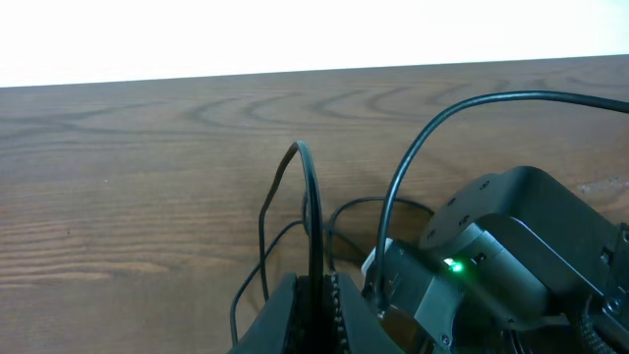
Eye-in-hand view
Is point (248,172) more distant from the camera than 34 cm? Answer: yes
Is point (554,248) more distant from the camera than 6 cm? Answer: yes
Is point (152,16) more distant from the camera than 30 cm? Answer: yes
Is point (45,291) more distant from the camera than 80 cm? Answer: no
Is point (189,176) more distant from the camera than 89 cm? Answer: no
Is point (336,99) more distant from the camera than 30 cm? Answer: yes
